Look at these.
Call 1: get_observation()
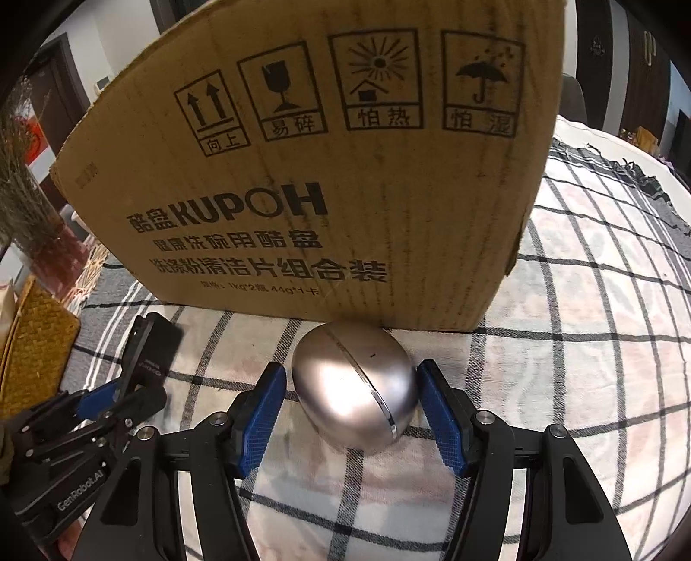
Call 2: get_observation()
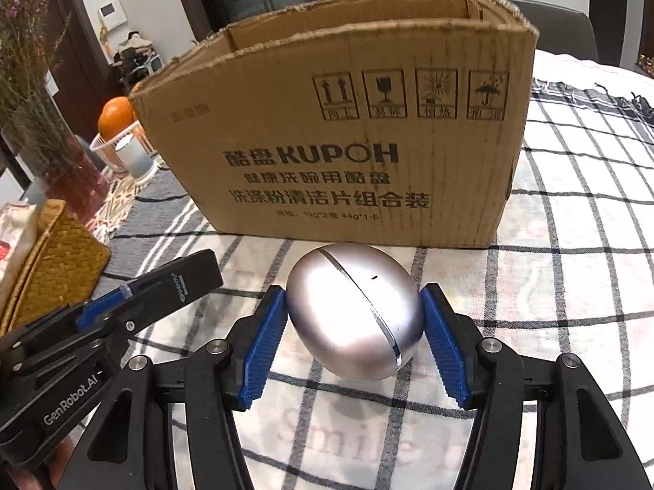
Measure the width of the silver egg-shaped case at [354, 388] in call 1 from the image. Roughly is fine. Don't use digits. two inches
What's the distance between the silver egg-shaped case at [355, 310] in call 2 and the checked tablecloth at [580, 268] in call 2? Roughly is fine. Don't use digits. seven inches
